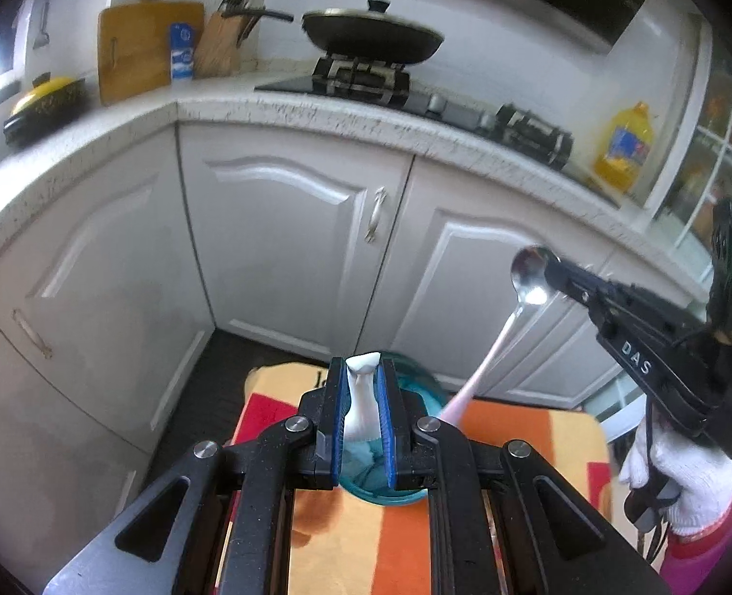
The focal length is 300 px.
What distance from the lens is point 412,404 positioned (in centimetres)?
9.3

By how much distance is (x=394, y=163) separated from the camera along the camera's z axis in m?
0.432

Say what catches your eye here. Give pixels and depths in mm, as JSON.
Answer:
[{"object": "white spoon", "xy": [360, 396], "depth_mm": 119}, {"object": "metal spoon", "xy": [528, 282], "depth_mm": 182}]

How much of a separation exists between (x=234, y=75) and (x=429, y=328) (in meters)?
0.887

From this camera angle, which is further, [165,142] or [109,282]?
[165,142]

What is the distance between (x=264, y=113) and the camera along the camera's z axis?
37.5cm

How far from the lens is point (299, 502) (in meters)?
0.258

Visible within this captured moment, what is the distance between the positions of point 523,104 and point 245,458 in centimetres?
108.6

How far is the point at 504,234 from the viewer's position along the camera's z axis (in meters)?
0.485

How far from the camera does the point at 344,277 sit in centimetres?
62.6

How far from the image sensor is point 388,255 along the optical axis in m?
0.567

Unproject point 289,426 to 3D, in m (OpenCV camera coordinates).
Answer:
(-0.022, 0.037, 0.078)

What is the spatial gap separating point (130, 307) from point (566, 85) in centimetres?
134.2

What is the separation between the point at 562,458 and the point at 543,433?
0.055m

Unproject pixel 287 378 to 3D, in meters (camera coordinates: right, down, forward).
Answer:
(-0.099, 0.103, 0.359)

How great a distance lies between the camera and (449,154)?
0.385 meters

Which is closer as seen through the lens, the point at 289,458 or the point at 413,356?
the point at 289,458

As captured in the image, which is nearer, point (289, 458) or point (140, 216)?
point (289, 458)
